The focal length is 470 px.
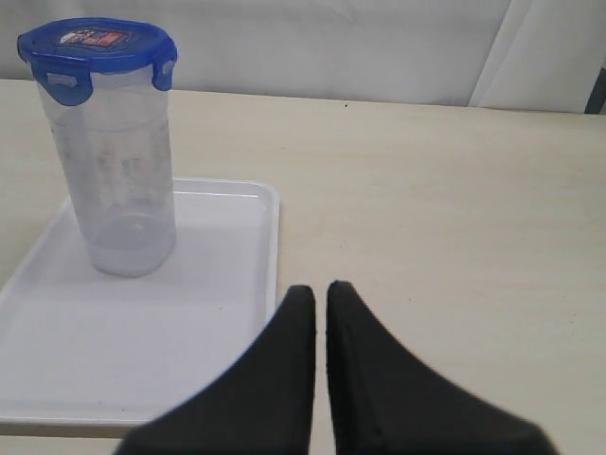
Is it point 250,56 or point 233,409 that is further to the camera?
point 250,56

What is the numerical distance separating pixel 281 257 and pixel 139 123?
0.163 meters

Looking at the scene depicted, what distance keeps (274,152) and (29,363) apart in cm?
32.9

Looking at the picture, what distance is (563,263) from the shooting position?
1.383ft

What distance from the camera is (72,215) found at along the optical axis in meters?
0.413

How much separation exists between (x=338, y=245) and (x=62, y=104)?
9.49 inches

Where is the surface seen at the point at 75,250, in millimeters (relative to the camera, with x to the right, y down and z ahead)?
(-184, 35, 380)

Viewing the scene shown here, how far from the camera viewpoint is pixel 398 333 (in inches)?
13.27

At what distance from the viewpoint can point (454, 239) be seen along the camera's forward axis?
17.11 inches

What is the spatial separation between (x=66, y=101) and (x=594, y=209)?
508 millimetres

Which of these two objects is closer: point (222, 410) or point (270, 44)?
point (222, 410)

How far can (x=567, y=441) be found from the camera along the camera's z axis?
0.282 meters

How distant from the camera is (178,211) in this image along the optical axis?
43.4cm

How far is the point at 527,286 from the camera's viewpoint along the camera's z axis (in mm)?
391

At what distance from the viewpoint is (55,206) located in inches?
16.88

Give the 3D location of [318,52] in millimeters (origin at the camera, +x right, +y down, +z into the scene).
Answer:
(24, -223, 673)

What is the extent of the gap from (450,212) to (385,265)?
0.117m

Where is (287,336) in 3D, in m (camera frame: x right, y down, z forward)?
(-0.003, 0.024, 0.087)

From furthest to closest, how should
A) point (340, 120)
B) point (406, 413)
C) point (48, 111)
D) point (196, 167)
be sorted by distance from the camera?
1. point (340, 120)
2. point (196, 167)
3. point (48, 111)
4. point (406, 413)

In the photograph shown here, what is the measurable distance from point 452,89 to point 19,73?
638 millimetres

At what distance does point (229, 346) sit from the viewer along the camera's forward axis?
319 mm

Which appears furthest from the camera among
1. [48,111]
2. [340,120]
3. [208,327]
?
[340,120]

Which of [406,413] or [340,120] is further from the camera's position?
[340,120]
